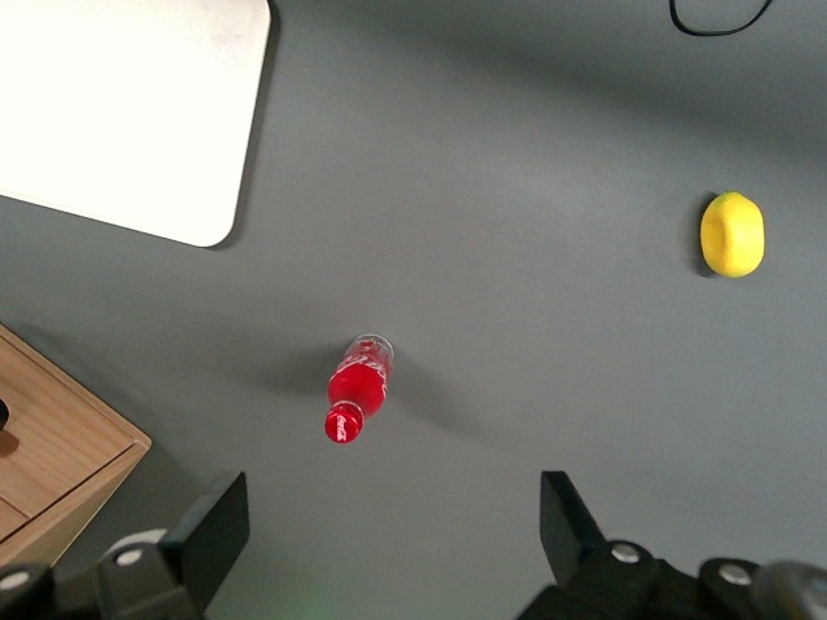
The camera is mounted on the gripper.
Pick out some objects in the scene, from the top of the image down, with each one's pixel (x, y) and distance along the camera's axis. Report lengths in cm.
1. white rectangular board: [131, 114]; 51.7 cm
2. yellow lemon: [732, 226]; 49.3 cm
3. red soda bottle: [358, 386]; 43.2 cm
4. wooden box: [63, 451]; 49.5 cm

